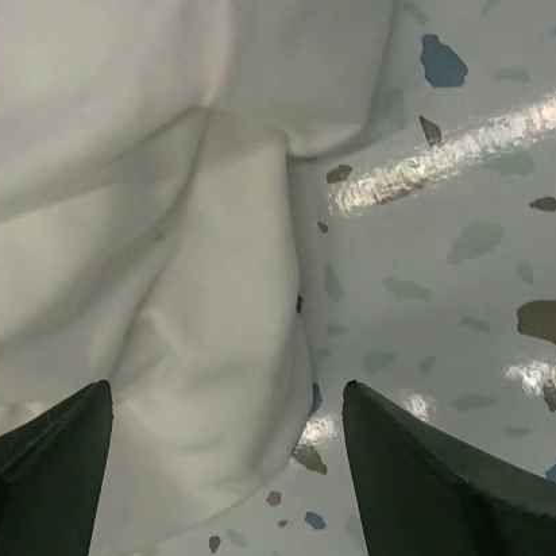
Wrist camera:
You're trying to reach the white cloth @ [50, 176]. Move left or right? left
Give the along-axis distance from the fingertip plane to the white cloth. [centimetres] ~7.0 cm
